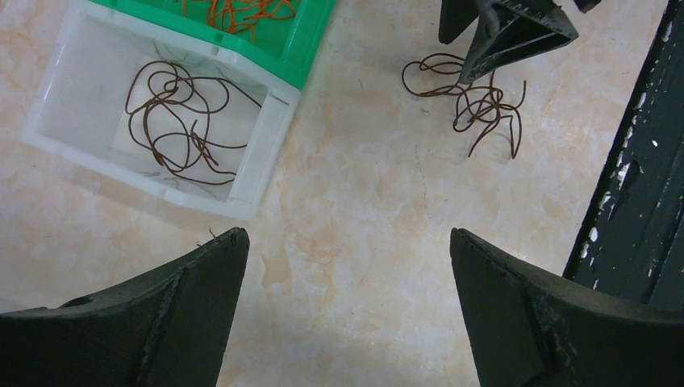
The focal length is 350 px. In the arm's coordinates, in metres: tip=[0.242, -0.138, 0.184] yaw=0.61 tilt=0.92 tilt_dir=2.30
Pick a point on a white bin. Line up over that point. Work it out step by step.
White bin: pixel (107, 43)
Spot straight below the gripper: (376, 223)
Offset right in the picture ≈ -0.224 m
Offset up in the picture ≈ 0.153 m
Picture right, in the arm's axes = (cos(yaw), sin(yaw)) = (cos(0.61), sin(0.61)) = (0.820, 0.573)
Picture up, in the arm's axes = (-sin(yaw), cos(yaw)) = (-0.573, 0.820)
Move = offset right × picture right + offset up × picture up = -0.224 × (0.820, 0.573) + 0.153 × (-0.573, 0.820) = (-0.271, -0.003) m
Goal = tip + move = (0.242, -0.138) + (-0.271, -0.003) = (-0.029, -0.141) m
Length of the move = √((-0.271)² + (-0.003)²) = 0.271 m
Already lined up (within 0.02 m)? 0.271 ≥ 0.02, so no
